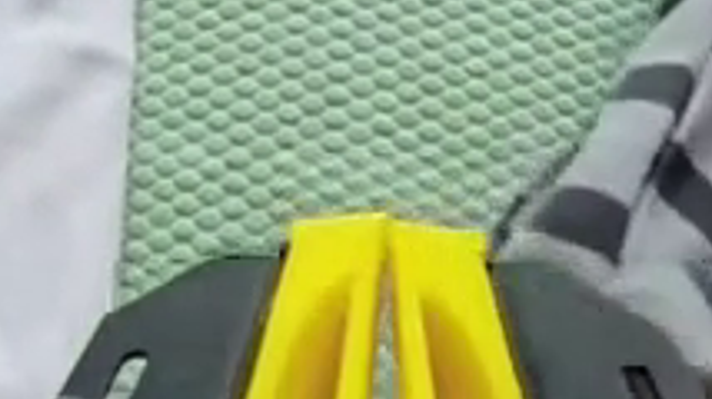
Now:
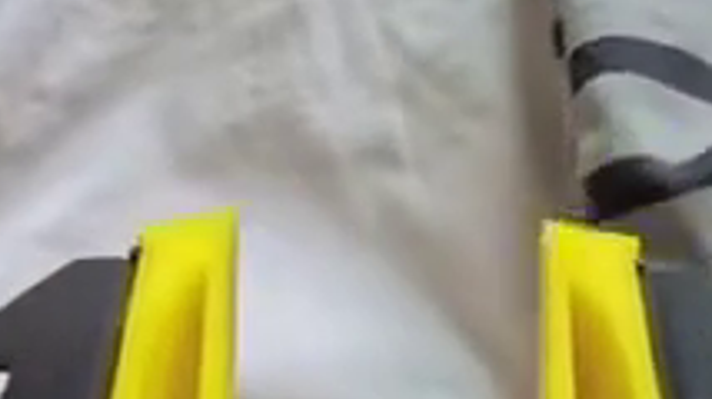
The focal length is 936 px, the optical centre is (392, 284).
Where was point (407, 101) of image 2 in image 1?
out of view
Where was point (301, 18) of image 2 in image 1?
out of view
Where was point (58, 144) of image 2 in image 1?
out of view
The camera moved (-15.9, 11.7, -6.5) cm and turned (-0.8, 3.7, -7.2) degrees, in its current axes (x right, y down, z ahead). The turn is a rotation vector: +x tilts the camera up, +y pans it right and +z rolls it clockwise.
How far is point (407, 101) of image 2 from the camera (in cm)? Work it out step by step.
In image 1: out of view, so can't triangulate
Depth ≈ 26.3 cm
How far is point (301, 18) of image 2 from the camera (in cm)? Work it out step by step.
In image 1: out of view, so can't triangulate
Depth ≈ 26.2 cm
